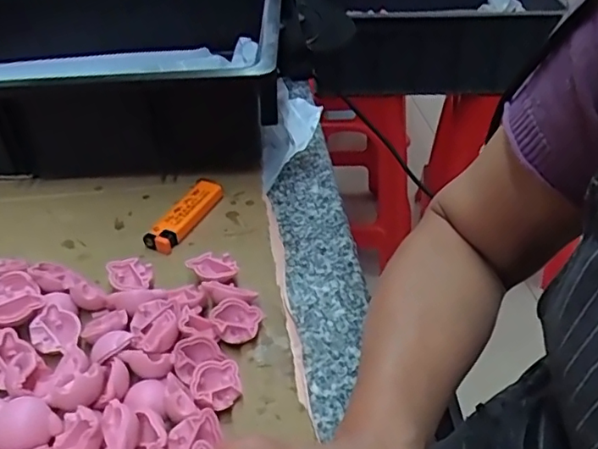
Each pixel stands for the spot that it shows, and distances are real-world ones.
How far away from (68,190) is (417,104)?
1.29 metres

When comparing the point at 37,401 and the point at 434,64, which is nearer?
the point at 37,401

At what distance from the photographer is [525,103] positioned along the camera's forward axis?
30.5 centimetres

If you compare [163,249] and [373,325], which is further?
[163,249]

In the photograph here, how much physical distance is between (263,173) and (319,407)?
0.25 meters

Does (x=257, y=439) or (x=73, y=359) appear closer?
(x=257, y=439)

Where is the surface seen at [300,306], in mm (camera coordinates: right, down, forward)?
(1, 56, 396)

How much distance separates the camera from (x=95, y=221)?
1.523 feet

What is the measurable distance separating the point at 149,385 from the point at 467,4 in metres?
1.44

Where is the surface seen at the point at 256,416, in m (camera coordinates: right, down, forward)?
(-0.024, 0.108, 0.322)

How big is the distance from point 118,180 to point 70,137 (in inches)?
2.13

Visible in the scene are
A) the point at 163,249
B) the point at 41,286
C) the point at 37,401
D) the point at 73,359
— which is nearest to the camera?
the point at 37,401

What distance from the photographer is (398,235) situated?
1.52m

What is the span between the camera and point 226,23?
0.74 m

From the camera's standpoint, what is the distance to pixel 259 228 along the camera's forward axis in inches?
18.15

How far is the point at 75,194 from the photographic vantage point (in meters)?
0.50

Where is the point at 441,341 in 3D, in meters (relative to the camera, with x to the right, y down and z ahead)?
(0.076, 0.063, 0.307)

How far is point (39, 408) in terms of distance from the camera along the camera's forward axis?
0.961ft

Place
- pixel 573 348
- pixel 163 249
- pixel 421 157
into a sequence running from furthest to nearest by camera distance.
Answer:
pixel 421 157
pixel 163 249
pixel 573 348

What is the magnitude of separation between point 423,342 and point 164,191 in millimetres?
294

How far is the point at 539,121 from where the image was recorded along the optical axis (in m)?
0.29

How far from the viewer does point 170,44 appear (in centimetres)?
65.9

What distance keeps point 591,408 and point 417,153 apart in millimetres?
1515
